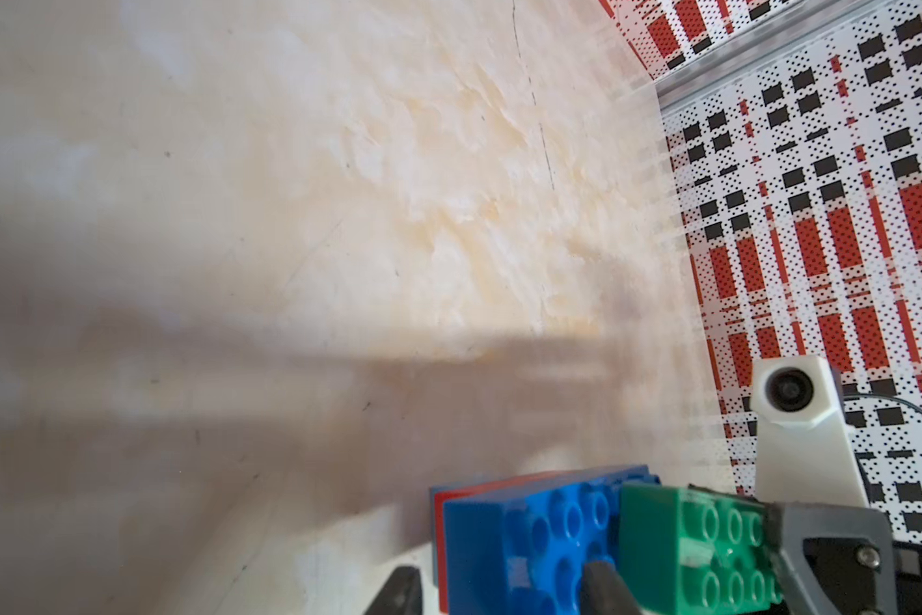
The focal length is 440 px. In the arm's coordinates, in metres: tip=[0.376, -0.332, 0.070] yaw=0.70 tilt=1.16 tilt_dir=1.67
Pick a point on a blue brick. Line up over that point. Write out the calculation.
Blue brick: pixel (549, 525)
Where the gripper would land: (497, 585)
Offset right in the picture ≈ 0.016 m
Offset up in the picture ≈ 0.011 m
Picture right, in the arm's axes = (cos(yaw), sin(yaw)) = (cos(0.70), sin(0.70)) = (0.765, 0.644)
Picture up, in the arm's axes = (-sin(yaw), cos(yaw)) = (-0.644, 0.765)
Move = offset right × picture right + offset up × picture up = 0.016 × (0.765, 0.644) + 0.011 × (-0.644, 0.765) = (0.005, 0.019) m
Target = tip + move = (0.376, -0.332) + (0.005, 0.019) = (0.381, -0.313) m
Distance to move = √(0.005² + 0.019²) = 0.01965 m
Lined up already (within 0.02 m)? 0.01965 < 0.02, so yes
